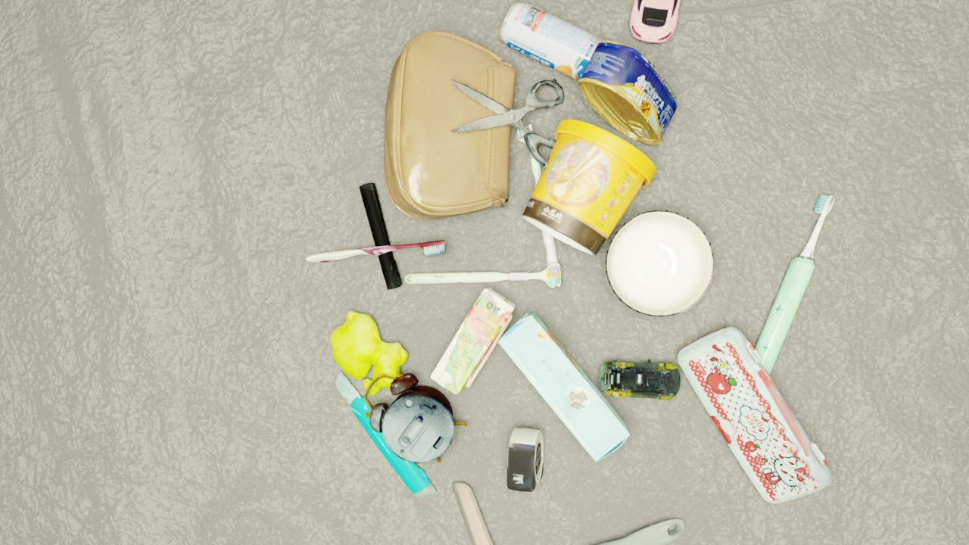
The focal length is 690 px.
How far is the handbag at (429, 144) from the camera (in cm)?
79.4
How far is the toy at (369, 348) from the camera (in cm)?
83.8
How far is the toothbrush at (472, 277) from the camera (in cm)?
82.3
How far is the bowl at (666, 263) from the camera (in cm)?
78.1
